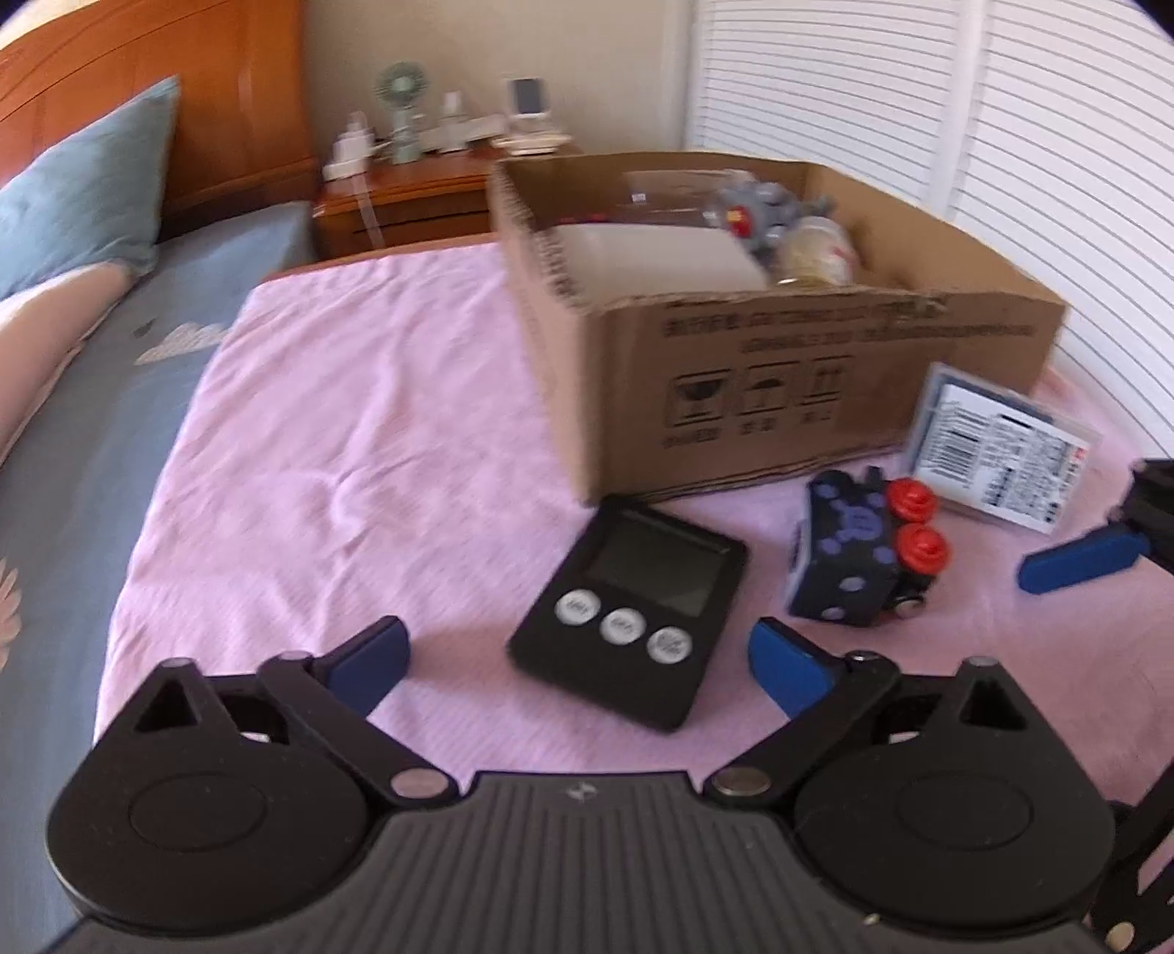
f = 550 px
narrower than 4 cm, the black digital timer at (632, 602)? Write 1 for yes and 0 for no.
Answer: 0
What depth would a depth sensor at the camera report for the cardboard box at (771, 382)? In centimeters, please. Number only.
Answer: 16.5
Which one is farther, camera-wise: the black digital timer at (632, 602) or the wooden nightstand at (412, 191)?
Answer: wooden nightstand
